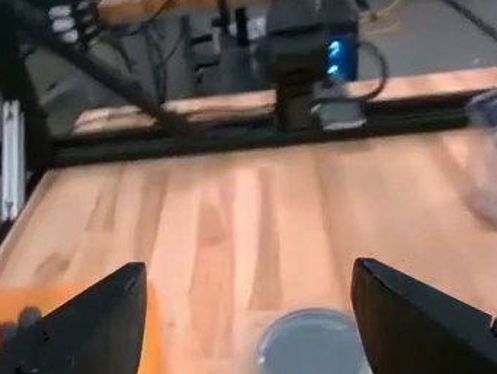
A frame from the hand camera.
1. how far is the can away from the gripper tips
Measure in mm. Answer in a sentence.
Distance is 245 mm.
